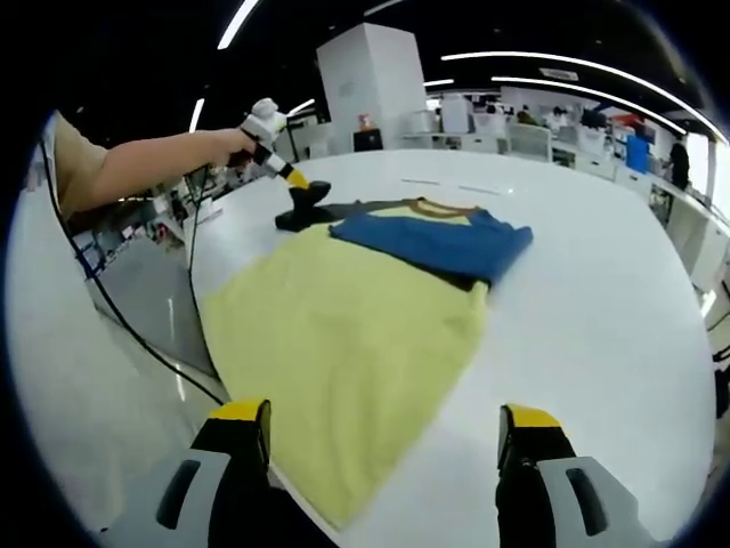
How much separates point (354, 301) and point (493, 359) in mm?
145

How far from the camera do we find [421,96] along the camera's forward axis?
252.4cm

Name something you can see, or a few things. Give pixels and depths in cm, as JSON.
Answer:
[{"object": "yellow hem", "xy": [342, 377], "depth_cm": 17.9}, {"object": "dark sleeve", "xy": [306, 209], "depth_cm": 45.6}]

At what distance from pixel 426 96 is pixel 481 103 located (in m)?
1.98

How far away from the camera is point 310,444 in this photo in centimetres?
13.7

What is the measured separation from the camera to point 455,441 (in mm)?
125

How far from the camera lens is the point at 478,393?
0.15m

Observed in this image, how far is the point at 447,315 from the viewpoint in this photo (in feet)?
0.68

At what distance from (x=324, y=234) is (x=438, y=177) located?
373 mm

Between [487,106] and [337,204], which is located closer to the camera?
[337,204]

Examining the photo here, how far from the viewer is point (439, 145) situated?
2384 millimetres

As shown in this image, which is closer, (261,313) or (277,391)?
(277,391)

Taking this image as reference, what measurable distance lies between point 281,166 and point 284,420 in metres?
0.39

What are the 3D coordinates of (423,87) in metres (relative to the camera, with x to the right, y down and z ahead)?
(0.672, -2.898, 2.486)

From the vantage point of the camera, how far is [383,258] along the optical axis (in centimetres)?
29.9

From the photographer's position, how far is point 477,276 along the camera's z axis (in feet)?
0.73

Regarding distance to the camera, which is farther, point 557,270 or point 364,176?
point 364,176

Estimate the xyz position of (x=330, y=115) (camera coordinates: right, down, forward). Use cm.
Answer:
(-69.5, -262.9, 289.0)
